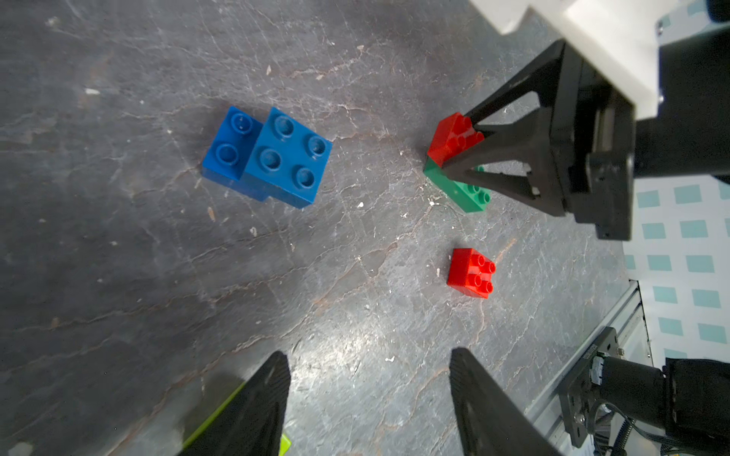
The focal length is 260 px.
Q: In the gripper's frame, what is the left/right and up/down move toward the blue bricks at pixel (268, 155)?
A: Left 0.042 m and up 0.063 m
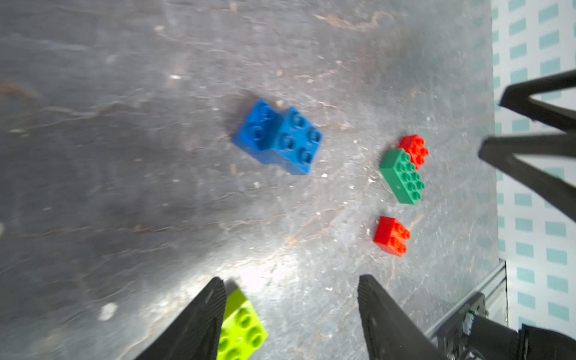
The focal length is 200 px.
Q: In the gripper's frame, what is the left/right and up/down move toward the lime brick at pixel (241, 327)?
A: Left 0.030 m and down 0.050 m
